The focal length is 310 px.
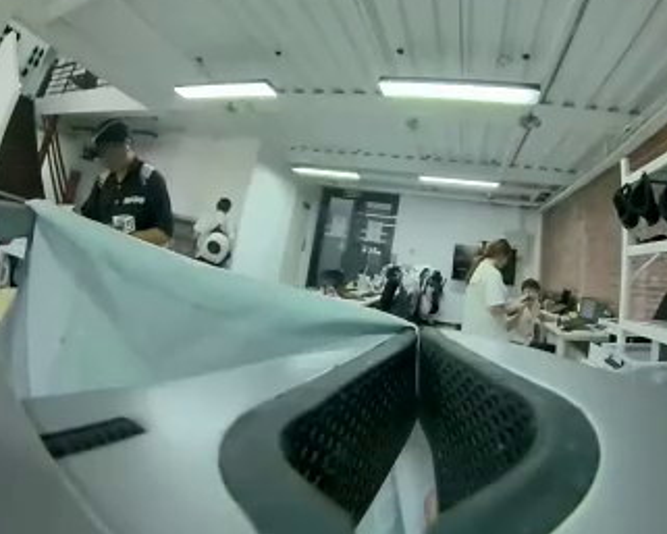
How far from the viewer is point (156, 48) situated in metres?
2.686

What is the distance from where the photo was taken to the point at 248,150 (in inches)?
191.32

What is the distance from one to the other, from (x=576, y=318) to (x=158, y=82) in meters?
5.540

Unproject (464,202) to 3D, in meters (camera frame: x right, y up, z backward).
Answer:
(2.263, 1.068, -5.073)

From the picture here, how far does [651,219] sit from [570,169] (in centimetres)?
331.3

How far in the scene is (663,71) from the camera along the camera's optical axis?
117.1 centimetres

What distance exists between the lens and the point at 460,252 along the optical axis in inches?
198.98

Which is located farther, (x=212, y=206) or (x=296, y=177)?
(x=296, y=177)

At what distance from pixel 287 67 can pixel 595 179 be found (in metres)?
3.692

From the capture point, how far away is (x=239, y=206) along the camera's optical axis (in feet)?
15.908

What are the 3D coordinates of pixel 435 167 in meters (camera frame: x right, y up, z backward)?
(1.534, 1.504, -4.461)

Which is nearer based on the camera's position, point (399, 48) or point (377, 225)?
point (399, 48)

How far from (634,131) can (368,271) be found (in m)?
3.814

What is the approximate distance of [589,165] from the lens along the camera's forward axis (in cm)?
299.8

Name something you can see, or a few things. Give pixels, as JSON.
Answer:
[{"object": "cloth", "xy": [154, 306]}]

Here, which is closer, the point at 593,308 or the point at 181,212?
the point at 593,308

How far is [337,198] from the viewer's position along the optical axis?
224.38 inches

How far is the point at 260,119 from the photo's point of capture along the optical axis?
164.23 inches
